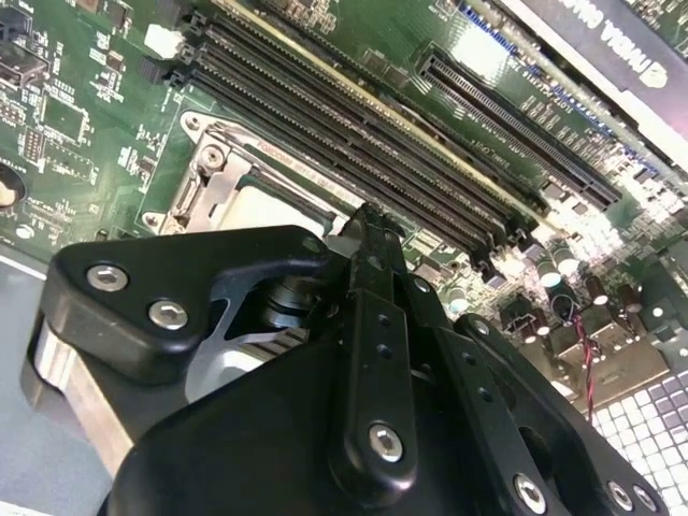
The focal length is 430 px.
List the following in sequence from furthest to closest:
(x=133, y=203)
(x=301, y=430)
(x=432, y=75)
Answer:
(x=133, y=203), (x=432, y=75), (x=301, y=430)

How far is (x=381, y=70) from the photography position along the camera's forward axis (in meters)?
0.144

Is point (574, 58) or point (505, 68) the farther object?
point (505, 68)

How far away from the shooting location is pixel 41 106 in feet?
0.543

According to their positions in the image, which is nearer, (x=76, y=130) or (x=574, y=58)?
(x=574, y=58)

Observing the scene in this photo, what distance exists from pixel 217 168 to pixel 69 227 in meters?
0.091

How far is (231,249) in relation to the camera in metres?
0.093

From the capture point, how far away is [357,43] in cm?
14.0

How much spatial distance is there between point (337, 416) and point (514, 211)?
13.2cm

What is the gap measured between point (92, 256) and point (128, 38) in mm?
109

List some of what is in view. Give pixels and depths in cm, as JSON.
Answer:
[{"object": "cpu", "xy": [269, 199], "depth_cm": 17.3}, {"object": "green board", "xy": [65, 118], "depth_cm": 16.7}]

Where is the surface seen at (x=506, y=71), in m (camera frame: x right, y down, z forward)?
(0.055, -0.061, 0.141)

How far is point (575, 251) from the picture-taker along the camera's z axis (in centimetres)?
18.3

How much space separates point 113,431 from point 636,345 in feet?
0.684

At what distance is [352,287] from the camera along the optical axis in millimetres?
103

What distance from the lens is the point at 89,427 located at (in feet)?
0.224

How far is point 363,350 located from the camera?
7.9 cm

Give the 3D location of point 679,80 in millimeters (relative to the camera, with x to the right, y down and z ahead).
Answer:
(59, -31, 73)
